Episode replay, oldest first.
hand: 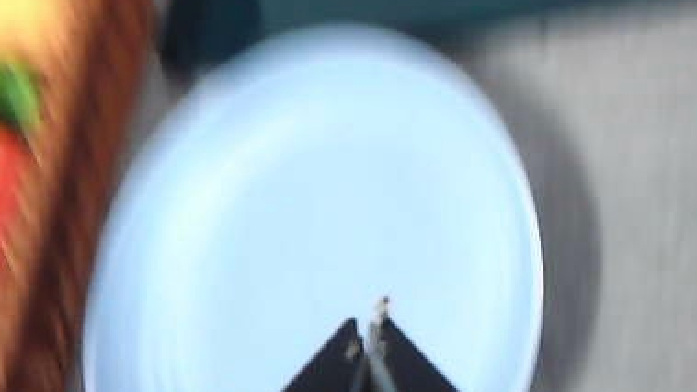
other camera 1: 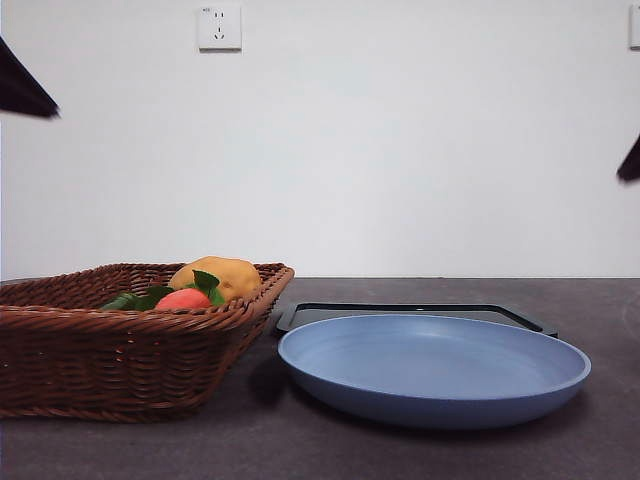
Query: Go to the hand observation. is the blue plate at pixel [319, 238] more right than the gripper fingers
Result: no
